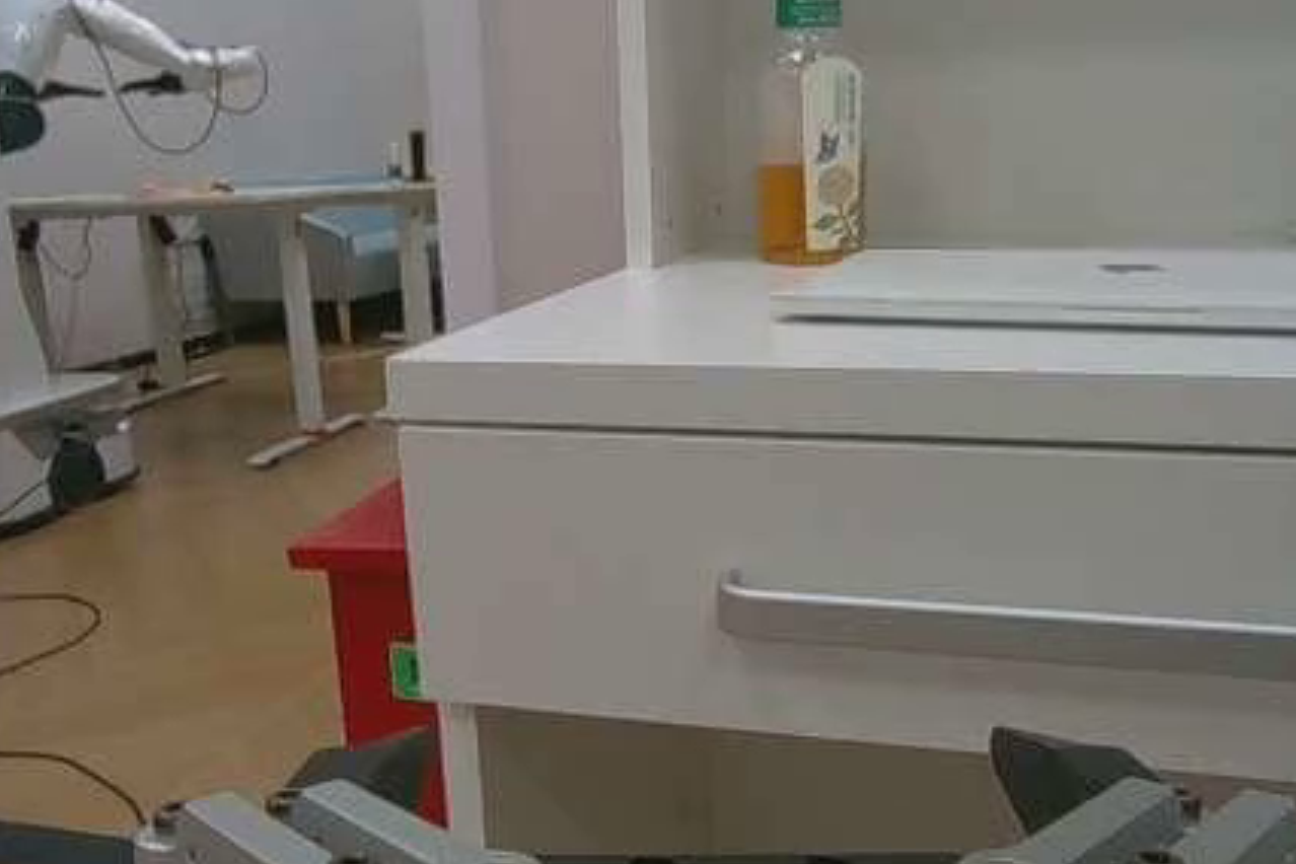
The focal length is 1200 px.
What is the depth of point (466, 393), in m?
0.433
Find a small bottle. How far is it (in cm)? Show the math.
Position in the image: (813, 86)
Edge pixels: (762, 97), (862, 97)
Span in pixels = 862 - 762 = 100 px
Actual span ≈ 5.8 cm
Distance = focal length * actual span / span in pixels = 1200 * 5.8 / 100 = 69.6 cm
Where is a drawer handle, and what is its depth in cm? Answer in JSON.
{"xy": [947, 628], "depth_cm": 39.0}
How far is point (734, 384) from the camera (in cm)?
40.7
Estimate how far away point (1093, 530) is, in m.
0.389
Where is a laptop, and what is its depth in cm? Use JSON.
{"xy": [947, 293], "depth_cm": 48.9}
